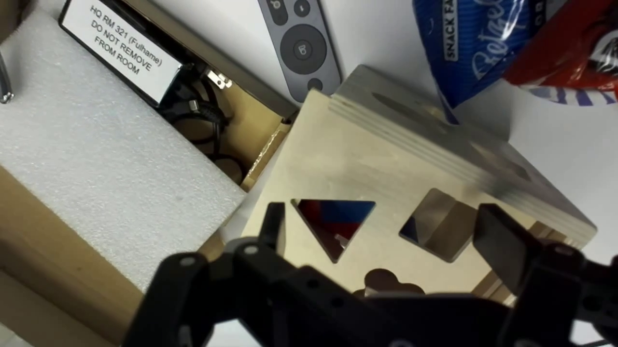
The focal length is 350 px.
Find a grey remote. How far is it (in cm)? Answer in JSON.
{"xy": [292, 16], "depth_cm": 28.7}
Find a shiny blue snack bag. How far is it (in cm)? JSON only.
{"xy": [477, 32], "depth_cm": 20.3}
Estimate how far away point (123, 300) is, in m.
0.29
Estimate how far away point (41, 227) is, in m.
0.29
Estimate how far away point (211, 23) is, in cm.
30.6
